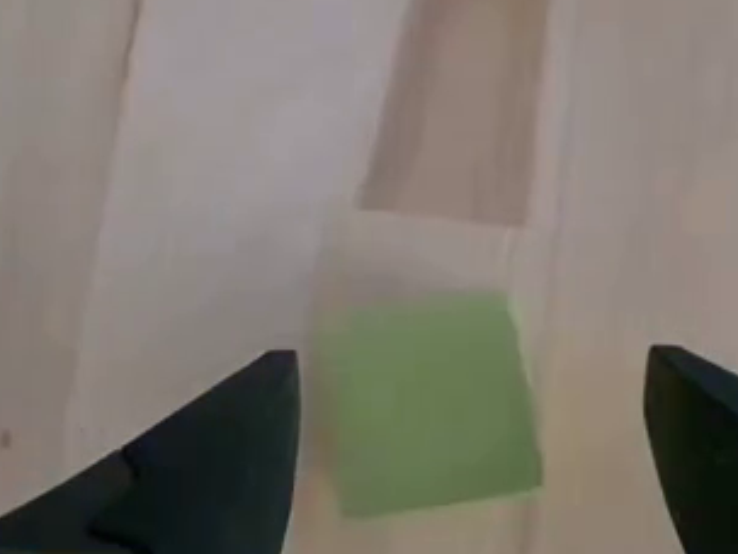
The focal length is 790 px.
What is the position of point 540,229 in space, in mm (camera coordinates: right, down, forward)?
(31, -9, 143)

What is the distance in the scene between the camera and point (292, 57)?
152 millimetres

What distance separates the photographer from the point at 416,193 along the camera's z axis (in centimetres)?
14.6

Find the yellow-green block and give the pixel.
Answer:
(423, 402)

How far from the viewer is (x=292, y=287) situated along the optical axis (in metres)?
0.147

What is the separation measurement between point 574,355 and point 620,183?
33 mm

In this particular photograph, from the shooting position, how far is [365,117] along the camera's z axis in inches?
5.87

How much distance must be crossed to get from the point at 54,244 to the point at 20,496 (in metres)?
0.047

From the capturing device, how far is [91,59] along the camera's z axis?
0.157m

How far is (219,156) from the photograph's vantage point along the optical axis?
0.497 feet

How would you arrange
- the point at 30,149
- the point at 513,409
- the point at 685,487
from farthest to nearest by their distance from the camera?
the point at 30,149 > the point at 513,409 > the point at 685,487

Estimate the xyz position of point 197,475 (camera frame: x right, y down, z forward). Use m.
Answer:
(-0.015, 0.018, 0.072)

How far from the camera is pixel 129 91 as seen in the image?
15.5 centimetres

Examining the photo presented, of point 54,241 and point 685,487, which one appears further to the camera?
point 54,241

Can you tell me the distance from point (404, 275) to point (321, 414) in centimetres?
2.9

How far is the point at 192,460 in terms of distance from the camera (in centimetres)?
7.5

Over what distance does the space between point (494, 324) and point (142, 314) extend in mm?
65
